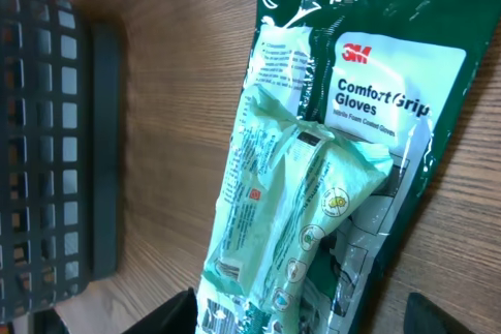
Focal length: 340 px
1. If the rule is 'grab the package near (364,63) unless it is closer to the camera than the barcode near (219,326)', should the package be grabbed? Answer in JSON.
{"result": "no"}
2. Which side of the package do I nudge, left or right, so it ends up closer to the middle of the image? Answer in JSON.
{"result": "right"}
3. If the only one of the barcode and the package left unmoved is the one nearest the lens, is the package left unmoved? Answer in JSON.
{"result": "yes"}
4. With y growing downward, would a filter keeping objects whose y is smaller than the y of the barcode keep the package? Answer in JSON.
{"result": "yes"}
5. Working left-to-right across the frame, which of the package and the barcode gets handled last, the package or the barcode? Answer in JSON.
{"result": "the package"}
6. With pixel x growing to the right, is the x of the barcode minus the x of the packet near (305,174) negative or positive? Answer in JSON.
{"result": "negative"}
